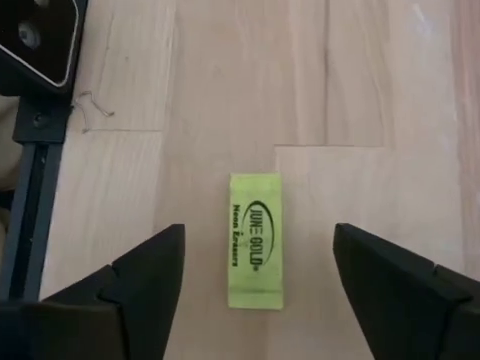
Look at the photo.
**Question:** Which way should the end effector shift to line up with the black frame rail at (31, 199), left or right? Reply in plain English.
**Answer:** Left!

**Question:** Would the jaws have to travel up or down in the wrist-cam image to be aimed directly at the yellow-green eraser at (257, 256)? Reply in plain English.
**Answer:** It has to go down to point at the yellow-green eraser at (257, 256).

